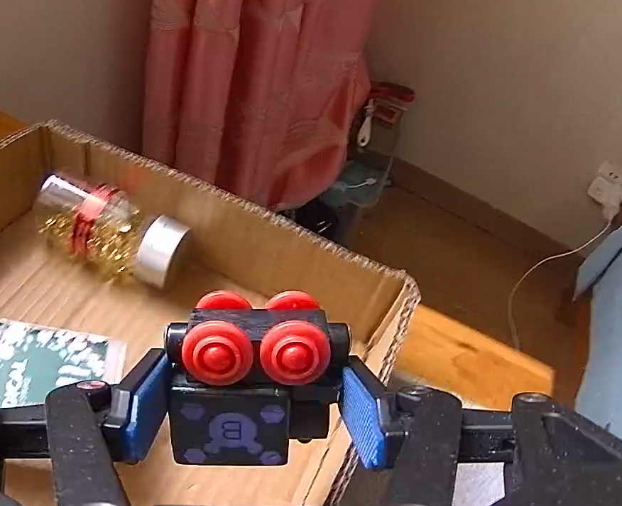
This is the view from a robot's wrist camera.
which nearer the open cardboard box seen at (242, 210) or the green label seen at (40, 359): The green label
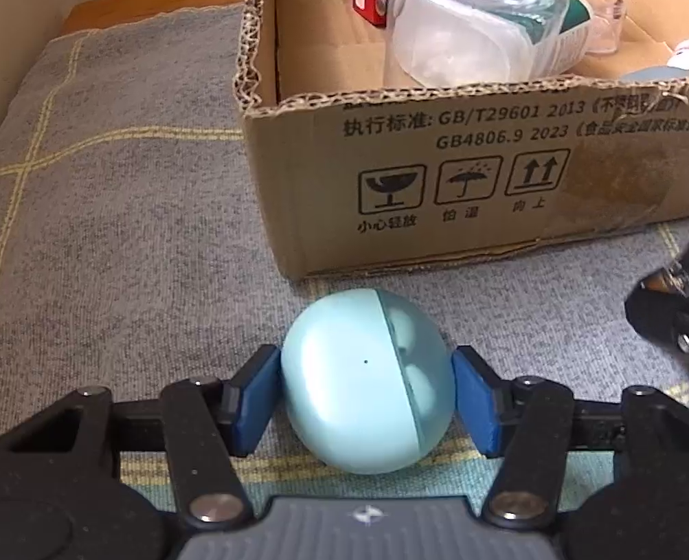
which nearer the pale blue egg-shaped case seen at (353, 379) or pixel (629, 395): Pixel (629, 395)
